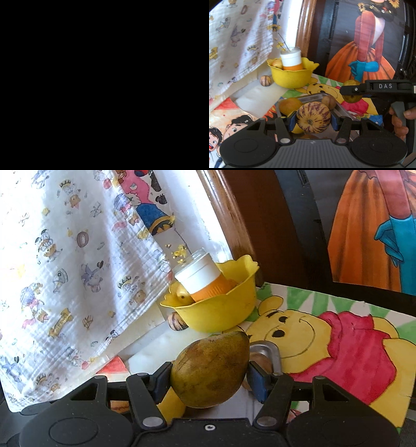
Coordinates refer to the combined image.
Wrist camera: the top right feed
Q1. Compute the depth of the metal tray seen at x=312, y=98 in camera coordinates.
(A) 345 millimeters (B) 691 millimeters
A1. A

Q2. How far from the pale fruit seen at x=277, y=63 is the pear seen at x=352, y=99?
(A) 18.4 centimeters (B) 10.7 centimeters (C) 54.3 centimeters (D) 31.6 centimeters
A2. D

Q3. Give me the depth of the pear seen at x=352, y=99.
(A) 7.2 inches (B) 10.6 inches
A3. A

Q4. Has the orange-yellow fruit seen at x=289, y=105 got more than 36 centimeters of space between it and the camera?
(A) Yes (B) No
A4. B

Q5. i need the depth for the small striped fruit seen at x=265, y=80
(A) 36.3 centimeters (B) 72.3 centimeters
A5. A

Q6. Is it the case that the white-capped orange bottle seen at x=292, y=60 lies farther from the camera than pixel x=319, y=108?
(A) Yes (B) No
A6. A

